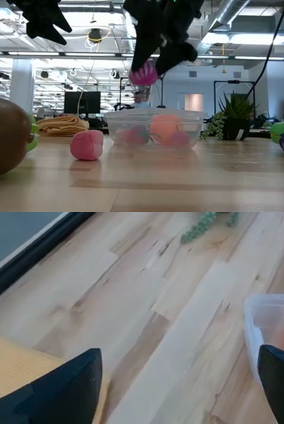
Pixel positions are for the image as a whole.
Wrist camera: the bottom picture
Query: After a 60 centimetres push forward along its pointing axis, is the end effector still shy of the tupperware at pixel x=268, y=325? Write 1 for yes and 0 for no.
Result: 0
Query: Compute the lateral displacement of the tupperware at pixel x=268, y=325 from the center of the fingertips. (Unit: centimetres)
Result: 15.5 to the right
